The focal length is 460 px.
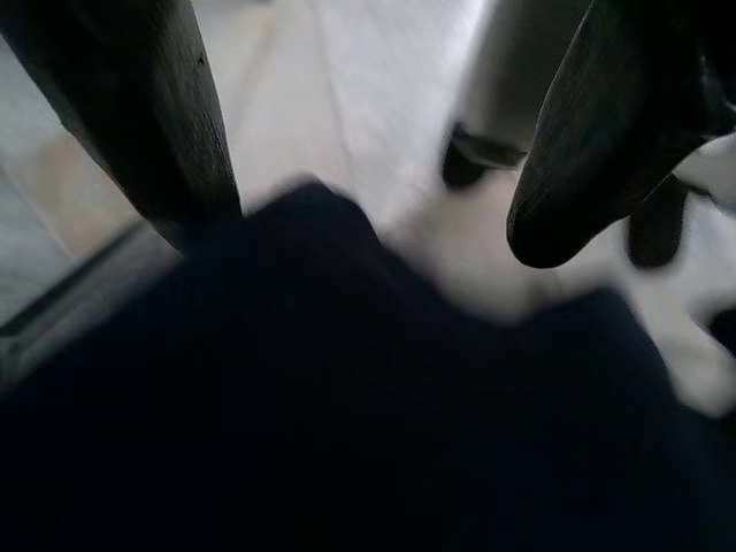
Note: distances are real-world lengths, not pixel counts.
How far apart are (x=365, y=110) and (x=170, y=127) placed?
0.564 meters

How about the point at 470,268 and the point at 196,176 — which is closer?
the point at 196,176

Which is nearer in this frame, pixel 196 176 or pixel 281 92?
pixel 196 176

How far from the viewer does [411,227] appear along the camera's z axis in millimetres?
587

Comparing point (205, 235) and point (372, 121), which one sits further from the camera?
point (372, 121)

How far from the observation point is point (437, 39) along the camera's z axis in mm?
581

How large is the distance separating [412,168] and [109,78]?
0.552 meters

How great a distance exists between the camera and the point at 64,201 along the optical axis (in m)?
0.619

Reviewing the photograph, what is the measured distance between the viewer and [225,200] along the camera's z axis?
0.084 meters

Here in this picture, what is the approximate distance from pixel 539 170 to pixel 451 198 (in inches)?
20.03

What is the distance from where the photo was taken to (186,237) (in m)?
0.081

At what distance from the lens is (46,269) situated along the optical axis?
0.632m

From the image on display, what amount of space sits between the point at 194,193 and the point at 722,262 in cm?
67.9

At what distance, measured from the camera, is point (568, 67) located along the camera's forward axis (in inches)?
3.03

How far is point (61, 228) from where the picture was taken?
2.047 ft

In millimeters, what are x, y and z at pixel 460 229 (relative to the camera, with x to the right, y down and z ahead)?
(119, -70, 583)

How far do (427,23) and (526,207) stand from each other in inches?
23.04

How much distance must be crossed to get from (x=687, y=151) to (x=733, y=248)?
647mm

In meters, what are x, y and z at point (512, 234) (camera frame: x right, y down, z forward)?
(0.032, -0.011, 0.101)

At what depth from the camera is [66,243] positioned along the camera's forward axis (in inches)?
24.64

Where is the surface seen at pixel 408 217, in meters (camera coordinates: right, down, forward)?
(0.054, -0.085, 0.587)
